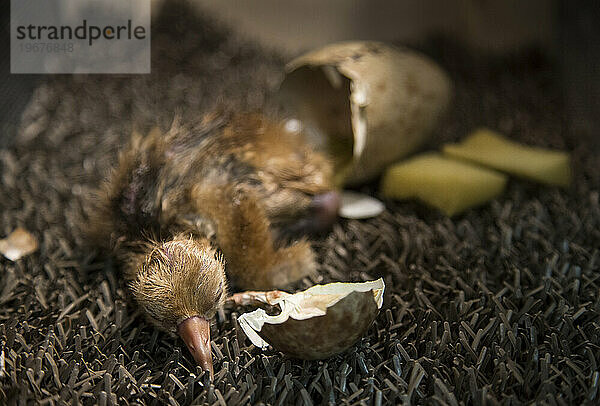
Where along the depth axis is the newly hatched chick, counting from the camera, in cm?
32.6

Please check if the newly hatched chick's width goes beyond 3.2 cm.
yep

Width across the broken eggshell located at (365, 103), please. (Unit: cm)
6.5

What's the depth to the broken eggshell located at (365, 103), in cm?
38.9

